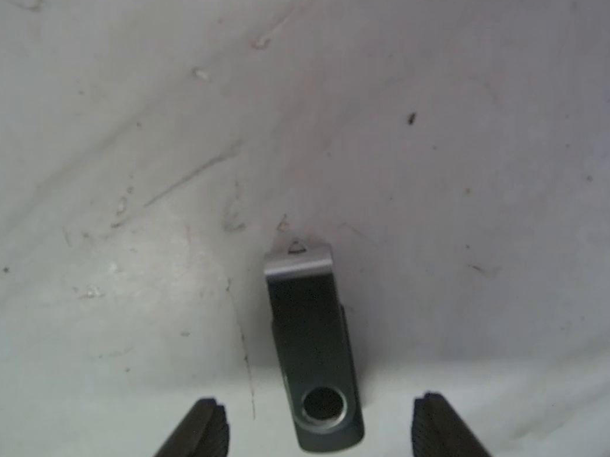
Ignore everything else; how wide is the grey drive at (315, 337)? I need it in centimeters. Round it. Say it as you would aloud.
Two centimetres

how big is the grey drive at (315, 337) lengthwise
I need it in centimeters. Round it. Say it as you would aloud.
Six centimetres

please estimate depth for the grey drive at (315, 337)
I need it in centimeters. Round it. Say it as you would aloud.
Ten centimetres

